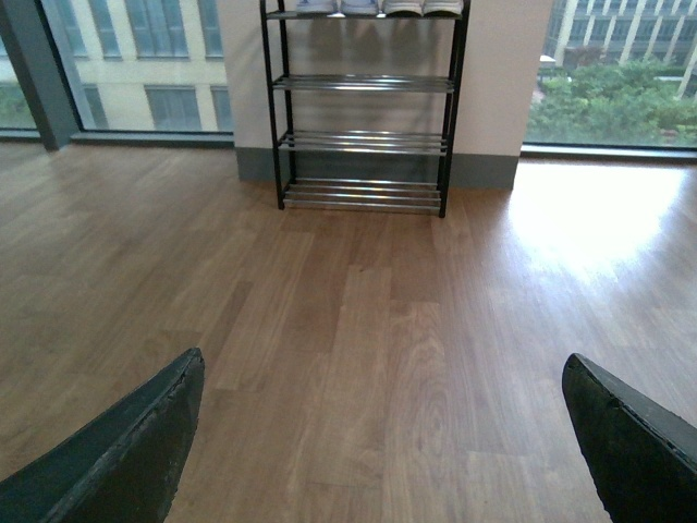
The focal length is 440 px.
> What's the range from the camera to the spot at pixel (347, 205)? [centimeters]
136.5
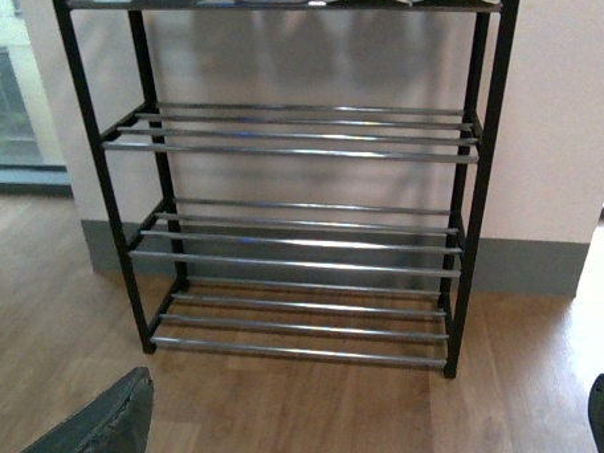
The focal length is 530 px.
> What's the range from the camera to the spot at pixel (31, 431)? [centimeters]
71.8
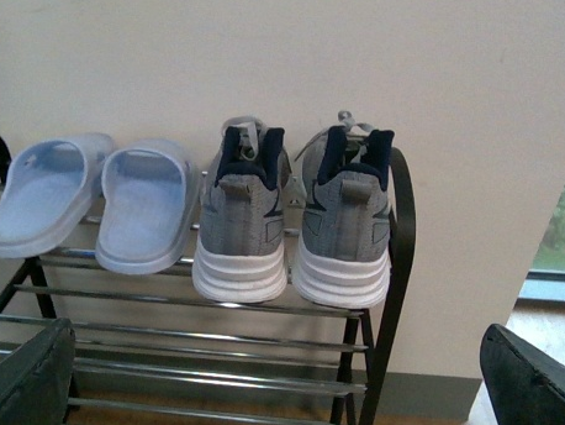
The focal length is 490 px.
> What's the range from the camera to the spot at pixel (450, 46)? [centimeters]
50.6
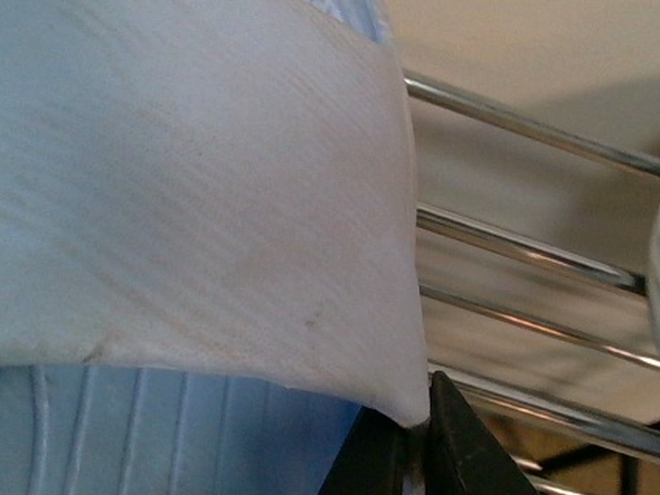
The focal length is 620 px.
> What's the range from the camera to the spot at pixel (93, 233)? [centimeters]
7.0
